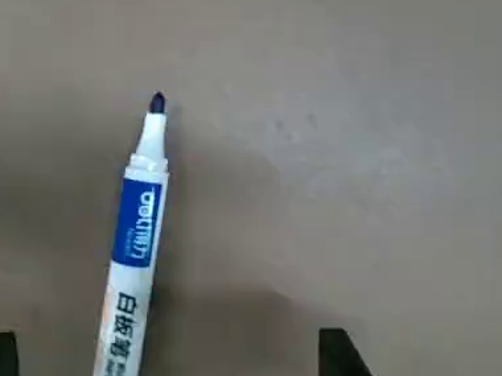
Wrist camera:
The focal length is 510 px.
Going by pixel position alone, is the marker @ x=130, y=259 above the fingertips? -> Yes.
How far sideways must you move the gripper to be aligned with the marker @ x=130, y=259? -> Roughly 0.6 in left.
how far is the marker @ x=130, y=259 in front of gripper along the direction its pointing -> 0.6 in from the fingertips.
